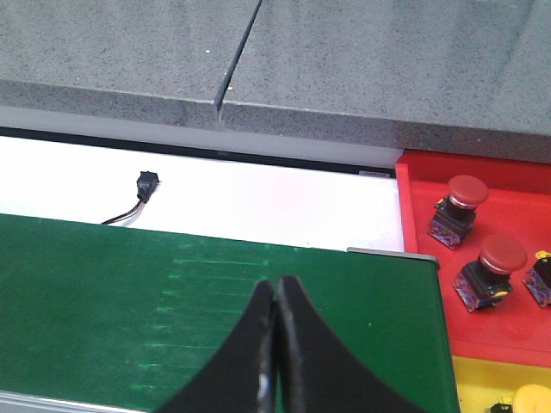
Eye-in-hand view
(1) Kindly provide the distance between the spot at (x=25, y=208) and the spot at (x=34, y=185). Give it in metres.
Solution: 0.037 m
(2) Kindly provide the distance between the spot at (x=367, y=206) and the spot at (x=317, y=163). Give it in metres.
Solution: 0.089 m
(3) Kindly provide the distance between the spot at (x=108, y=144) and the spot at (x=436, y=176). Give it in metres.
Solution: 0.415 m
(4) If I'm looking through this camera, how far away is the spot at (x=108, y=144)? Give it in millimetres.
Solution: 552 mm
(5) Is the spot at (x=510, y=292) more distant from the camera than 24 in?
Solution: no
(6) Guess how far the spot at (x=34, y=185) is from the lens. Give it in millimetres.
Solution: 501 mm
